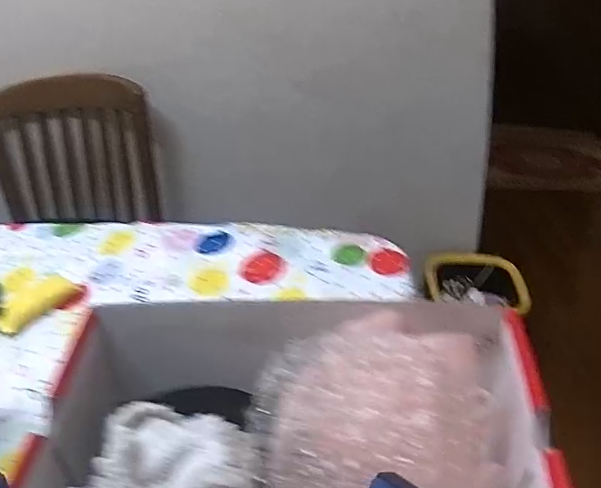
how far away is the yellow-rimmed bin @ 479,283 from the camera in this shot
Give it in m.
Maybe 1.451 m.
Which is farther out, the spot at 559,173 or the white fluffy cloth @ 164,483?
the spot at 559,173
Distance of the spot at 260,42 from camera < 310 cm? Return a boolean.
true
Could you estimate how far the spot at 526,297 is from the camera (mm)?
1319 mm, roughly.
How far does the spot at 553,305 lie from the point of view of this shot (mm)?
The camera is 1764 mm from the spot at 553,305.
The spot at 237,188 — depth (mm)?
Depth: 1425 mm.
